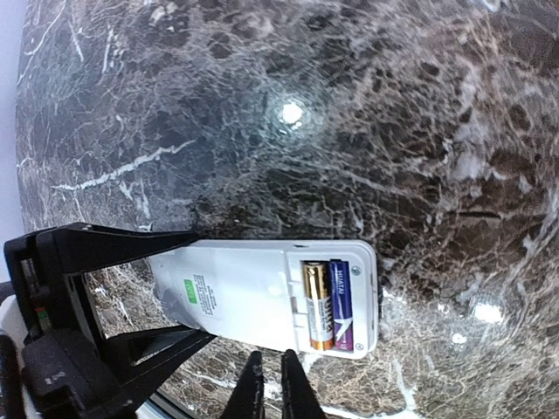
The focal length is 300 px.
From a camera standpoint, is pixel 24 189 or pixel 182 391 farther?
pixel 24 189

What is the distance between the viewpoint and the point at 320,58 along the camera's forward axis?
4.60 inches

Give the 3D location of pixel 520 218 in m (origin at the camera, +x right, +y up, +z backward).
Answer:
(0.094, -0.003, -0.086)

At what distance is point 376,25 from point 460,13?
0.117ft

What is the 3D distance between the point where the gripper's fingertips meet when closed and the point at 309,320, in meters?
0.04

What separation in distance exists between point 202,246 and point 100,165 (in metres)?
0.15

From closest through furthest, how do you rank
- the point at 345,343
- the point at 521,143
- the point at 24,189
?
the point at 521,143
the point at 345,343
the point at 24,189

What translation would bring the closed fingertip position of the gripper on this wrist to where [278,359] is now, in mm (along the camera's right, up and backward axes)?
(4, -35, -68)

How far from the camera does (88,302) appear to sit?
0.495 ft

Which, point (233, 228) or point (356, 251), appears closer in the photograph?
point (356, 251)

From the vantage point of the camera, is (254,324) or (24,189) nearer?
(254,324)

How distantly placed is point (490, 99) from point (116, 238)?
0.557 ft

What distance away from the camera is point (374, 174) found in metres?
0.12

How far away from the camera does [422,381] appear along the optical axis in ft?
0.38

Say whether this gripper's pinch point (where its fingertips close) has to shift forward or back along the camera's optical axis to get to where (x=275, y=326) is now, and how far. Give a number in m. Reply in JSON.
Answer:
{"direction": "forward", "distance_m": 0.042}

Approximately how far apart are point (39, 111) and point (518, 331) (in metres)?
0.52

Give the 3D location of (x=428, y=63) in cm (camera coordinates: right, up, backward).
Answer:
(6.0, 5.6, -9.4)

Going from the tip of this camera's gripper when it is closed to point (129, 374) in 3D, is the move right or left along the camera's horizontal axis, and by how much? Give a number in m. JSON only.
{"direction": "left", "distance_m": 0.074}

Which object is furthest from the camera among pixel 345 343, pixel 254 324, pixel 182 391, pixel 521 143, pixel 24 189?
pixel 24 189

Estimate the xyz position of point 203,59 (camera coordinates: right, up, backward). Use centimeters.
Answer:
(-3.8, 8.4, -14.9)

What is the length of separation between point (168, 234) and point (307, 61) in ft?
0.36

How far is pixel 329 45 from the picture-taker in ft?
0.37

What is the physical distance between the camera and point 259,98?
0.446ft

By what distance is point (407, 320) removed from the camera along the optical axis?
4.63 inches

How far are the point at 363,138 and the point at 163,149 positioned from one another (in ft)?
0.40

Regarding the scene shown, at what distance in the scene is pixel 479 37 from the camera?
0.08 meters

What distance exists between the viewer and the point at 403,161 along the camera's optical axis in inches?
4.25
